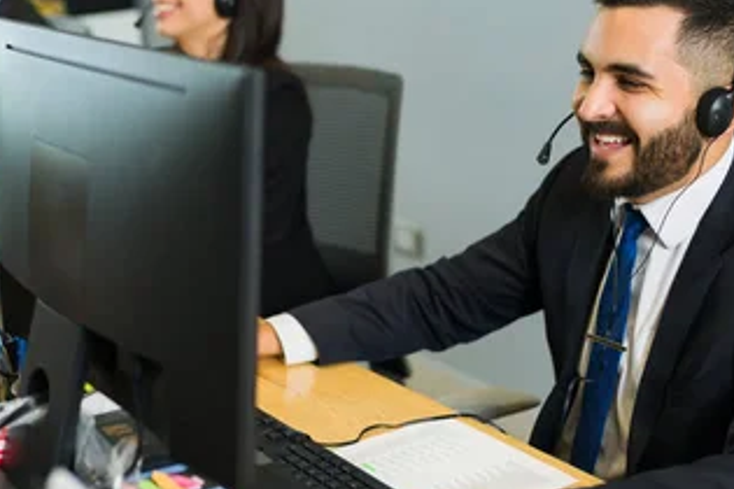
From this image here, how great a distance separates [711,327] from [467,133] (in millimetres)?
1694

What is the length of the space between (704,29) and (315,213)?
0.98m

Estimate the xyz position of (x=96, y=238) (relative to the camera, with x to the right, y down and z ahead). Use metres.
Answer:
(-0.22, 0.00, 1.02)

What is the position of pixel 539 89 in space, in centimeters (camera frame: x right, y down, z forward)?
(39, -35, 285)

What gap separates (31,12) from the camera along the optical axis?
320 cm

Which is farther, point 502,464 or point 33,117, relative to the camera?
point 502,464

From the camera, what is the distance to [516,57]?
2.89 metres

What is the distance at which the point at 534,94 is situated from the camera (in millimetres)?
2864

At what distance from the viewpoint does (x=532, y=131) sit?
289cm

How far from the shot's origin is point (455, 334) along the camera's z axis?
69.7 inches

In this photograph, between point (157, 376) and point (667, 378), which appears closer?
point (157, 376)

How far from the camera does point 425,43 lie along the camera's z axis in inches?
124

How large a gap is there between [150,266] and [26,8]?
2.45 m

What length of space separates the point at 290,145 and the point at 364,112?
0.49ft

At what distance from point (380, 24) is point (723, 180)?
6.20ft

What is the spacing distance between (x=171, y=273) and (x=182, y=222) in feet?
0.14

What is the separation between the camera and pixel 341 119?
2231 millimetres

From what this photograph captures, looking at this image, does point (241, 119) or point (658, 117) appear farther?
point (658, 117)

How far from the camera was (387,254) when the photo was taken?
2.18 meters

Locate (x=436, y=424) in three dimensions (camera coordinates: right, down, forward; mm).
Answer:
(81, 211, 1499)

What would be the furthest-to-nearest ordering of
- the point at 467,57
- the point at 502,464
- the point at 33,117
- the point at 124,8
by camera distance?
1. the point at 124,8
2. the point at 467,57
3. the point at 502,464
4. the point at 33,117

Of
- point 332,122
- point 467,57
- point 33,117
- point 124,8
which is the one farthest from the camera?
point 124,8

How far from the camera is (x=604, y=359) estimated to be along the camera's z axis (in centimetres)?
157
